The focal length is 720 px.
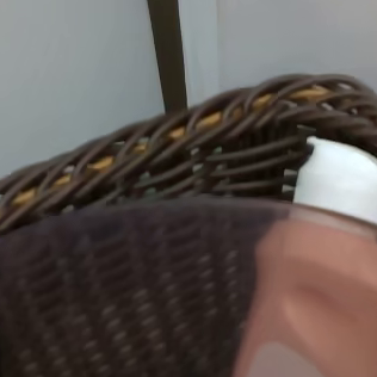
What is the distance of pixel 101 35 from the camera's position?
0.28 meters

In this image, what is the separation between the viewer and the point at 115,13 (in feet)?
0.92

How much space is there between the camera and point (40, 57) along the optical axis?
0.909ft

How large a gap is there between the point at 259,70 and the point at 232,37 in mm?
27

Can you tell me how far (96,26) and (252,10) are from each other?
0.07 meters

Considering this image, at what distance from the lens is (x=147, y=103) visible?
32.1 centimetres

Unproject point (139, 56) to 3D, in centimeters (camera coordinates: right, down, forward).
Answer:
(-2.1, -5.6, 30.3)

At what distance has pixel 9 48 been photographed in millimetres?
267

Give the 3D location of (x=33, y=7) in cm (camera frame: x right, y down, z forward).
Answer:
(-5.6, -6.6, 26.0)

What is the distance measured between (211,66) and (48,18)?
7.6 centimetres

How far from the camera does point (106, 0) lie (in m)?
0.28

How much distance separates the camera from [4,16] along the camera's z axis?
25.7cm

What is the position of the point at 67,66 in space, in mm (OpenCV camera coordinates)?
(-48, -49, 286)

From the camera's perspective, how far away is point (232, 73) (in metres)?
0.32

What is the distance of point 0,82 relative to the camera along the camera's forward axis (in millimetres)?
277
